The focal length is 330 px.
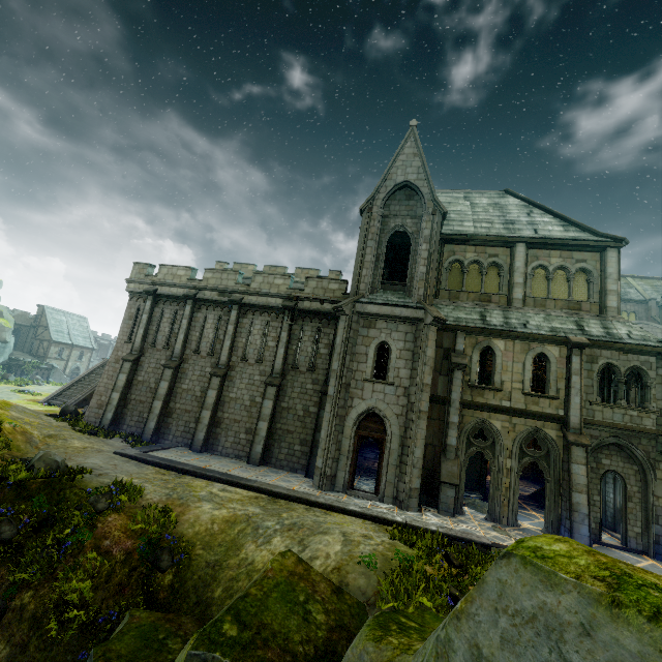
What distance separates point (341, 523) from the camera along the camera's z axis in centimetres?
1102

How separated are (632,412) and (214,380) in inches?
793

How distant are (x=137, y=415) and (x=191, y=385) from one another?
380 cm

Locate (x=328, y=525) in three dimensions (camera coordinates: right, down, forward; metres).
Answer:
(-0.08, 6.11, 10.37)

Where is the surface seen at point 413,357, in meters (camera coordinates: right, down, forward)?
(3.85, 1.24, 15.51)

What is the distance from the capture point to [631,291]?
4847 cm

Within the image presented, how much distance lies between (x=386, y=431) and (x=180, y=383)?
1268 centimetres

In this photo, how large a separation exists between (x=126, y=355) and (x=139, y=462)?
340 inches

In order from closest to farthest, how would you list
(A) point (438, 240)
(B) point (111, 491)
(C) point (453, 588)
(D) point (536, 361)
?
(C) point (453, 588), (B) point (111, 491), (A) point (438, 240), (D) point (536, 361)

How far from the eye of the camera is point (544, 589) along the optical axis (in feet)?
10.2

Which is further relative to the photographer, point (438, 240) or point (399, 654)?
point (438, 240)

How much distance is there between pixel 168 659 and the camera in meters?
6.37

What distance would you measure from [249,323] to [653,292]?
193 ft

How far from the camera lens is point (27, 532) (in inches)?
366

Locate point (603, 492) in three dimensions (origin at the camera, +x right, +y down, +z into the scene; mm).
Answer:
(13381, 7947, 16250)

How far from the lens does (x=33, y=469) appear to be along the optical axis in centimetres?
1016

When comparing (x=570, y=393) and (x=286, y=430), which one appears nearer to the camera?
(x=570, y=393)

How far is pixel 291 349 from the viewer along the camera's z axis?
19.2m

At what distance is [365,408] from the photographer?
1542cm

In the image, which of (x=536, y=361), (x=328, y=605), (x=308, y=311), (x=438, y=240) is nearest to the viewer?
(x=328, y=605)

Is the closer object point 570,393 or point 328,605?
point 328,605

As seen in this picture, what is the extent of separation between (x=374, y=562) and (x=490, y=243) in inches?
641

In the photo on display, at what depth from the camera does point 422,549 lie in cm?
941
